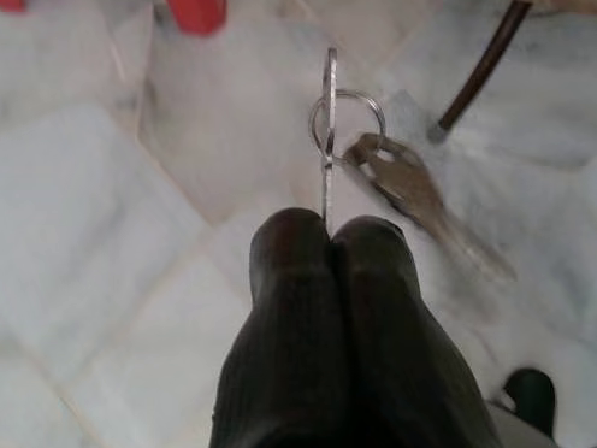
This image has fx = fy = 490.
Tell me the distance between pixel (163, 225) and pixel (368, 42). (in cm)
39.5
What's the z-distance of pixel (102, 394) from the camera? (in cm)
65.0
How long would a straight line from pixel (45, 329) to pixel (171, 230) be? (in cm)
21.8
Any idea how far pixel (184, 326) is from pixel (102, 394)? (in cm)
14.1
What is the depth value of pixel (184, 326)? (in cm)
66.0
